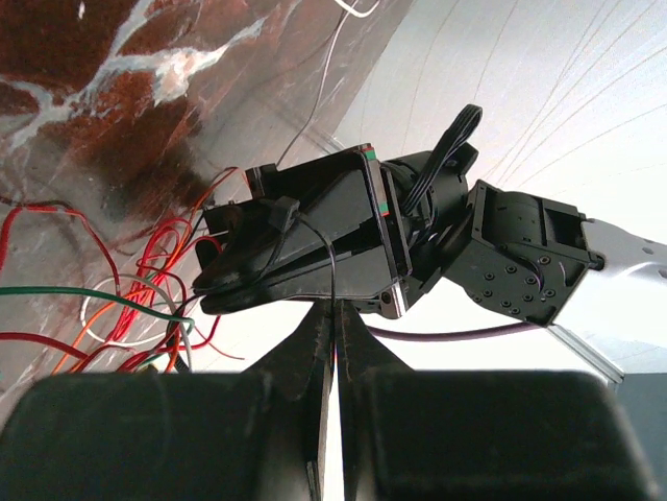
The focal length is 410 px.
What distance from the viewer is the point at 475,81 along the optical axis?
0.564m

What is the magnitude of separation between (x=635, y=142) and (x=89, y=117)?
61.1 cm

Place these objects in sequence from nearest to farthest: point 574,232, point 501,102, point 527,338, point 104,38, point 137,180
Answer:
1. point 104,38
2. point 137,180
3. point 574,232
4. point 501,102
5. point 527,338

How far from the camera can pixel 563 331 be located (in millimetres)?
818

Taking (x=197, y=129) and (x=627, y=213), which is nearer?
(x=197, y=129)

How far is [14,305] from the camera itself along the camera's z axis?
140mm

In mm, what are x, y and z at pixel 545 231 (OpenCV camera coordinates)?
(123, -13, 240)

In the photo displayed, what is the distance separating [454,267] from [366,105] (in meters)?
0.505

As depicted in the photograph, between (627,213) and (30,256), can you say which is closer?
(30,256)

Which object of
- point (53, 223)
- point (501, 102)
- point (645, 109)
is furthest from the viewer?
point (501, 102)

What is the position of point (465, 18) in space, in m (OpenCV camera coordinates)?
(0.165, -0.300, 0.517)

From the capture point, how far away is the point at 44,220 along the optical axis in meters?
0.117

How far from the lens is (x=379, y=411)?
0.033m

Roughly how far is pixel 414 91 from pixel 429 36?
0.277 feet

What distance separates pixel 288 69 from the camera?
0.228m

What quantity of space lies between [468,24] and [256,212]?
0.479m

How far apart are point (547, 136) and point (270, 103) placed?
0.466 meters

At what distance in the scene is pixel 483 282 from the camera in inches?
9.91

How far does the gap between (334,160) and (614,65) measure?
1.548 ft

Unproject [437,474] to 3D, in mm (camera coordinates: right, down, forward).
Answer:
(8, 17, 30)

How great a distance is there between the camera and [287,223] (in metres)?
0.141

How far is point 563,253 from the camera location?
230 mm
